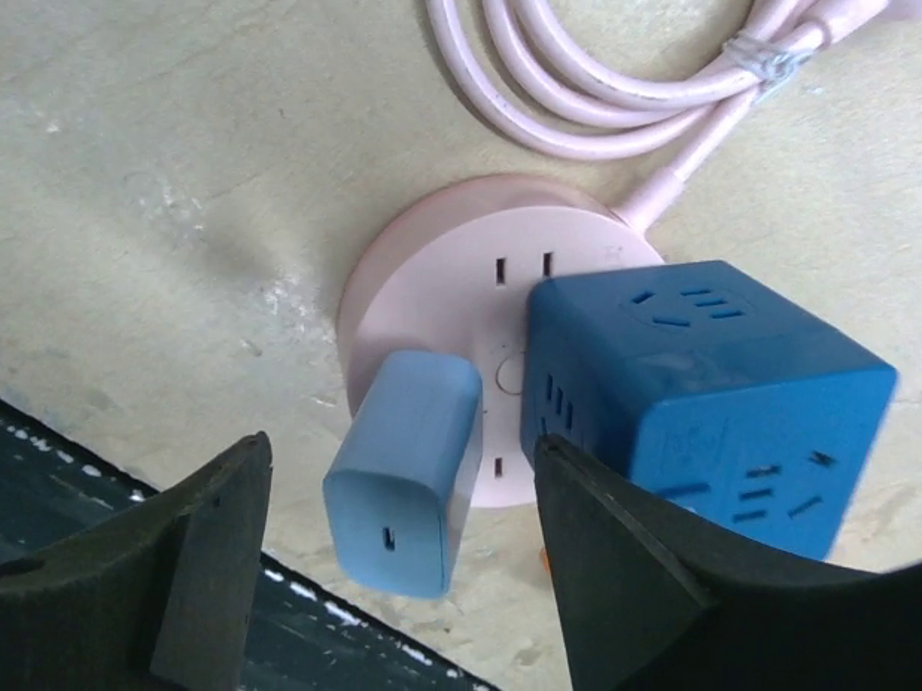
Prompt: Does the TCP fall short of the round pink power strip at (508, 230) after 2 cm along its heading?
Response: yes

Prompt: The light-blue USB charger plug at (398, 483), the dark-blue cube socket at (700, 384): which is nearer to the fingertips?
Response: the light-blue USB charger plug

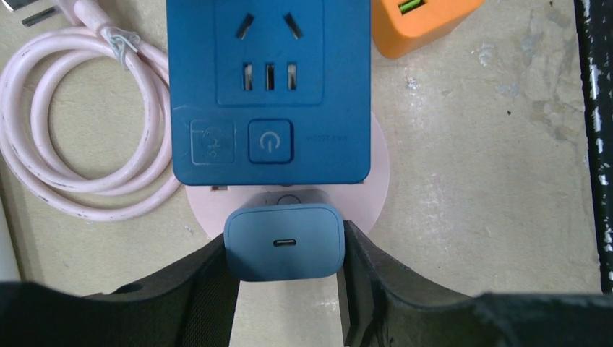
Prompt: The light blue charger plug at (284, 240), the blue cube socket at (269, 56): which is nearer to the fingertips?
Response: the light blue charger plug

